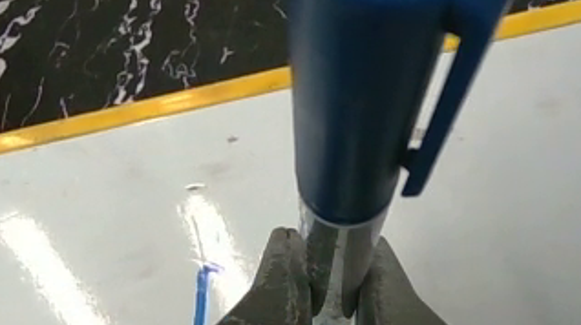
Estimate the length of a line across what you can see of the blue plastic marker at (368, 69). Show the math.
True size ≈ 1.6 cm
Edge pixels: (292, 74), (480, 63)
Apparent size = √((480 - 292)² + (74 - 63)²) = 188 px
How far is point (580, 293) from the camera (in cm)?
18.6
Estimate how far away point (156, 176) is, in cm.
20.5
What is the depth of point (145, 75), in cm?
54.4
